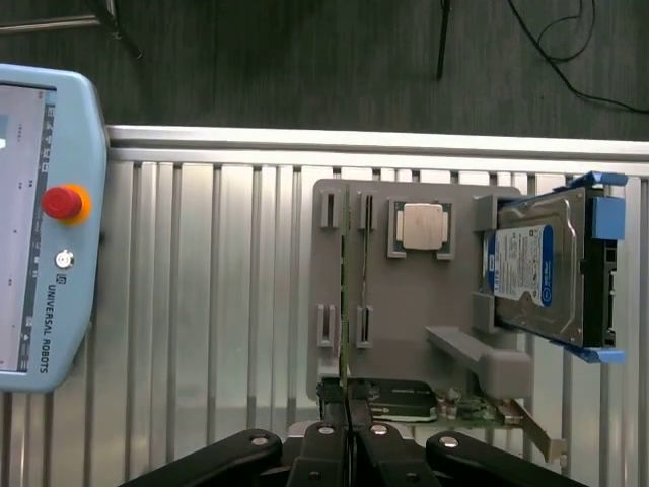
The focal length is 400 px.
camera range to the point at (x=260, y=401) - 394mm
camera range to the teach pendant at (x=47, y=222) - 359mm
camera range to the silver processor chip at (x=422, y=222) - 380mm
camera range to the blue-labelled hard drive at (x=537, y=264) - 293mm
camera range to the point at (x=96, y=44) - 1231mm
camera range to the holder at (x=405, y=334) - 390mm
